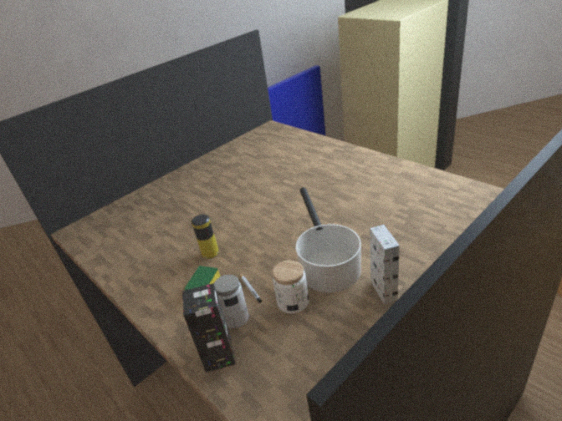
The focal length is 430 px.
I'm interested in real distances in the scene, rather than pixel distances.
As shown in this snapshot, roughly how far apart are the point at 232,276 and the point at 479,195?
2.771 ft

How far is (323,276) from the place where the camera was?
3.551 ft

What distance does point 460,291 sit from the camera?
2.121ft

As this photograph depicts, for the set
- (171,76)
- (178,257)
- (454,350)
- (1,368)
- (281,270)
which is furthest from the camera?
(1,368)

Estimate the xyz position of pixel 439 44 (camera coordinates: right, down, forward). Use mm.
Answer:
(944, -988, 2560)

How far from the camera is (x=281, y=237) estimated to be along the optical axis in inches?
52.21

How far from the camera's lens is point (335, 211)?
139.8cm

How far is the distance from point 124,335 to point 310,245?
112.9 centimetres

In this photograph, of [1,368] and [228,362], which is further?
[1,368]

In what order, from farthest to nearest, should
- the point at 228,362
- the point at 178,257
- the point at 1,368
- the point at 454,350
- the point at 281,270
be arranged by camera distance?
the point at 1,368
the point at 178,257
the point at 281,270
the point at 228,362
the point at 454,350

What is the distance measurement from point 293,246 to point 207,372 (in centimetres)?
45.4

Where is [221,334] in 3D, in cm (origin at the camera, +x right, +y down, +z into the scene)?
(-12.7, 26.3, 90.9)

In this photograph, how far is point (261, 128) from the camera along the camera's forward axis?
6.618ft

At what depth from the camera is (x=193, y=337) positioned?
2.935 feet

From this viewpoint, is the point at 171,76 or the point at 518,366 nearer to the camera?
the point at 518,366

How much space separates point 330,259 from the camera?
121.0cm

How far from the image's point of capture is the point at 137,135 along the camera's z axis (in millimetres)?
1620

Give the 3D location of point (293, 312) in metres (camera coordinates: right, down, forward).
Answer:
(0.030, 0.254, 1.065)

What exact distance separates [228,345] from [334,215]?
599 mm

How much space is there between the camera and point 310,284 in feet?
3.695

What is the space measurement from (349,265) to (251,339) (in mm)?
300

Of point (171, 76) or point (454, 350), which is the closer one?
point (454, 350)

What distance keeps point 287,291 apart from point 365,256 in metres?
0.296
